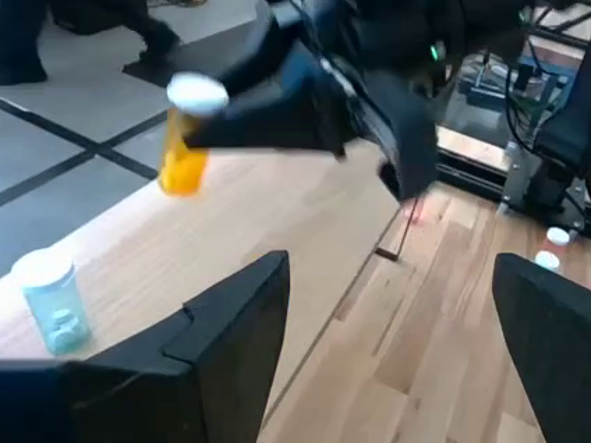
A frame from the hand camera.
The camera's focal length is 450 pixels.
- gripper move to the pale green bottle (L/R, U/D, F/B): 7 in left / 3 in down / 4 in forward
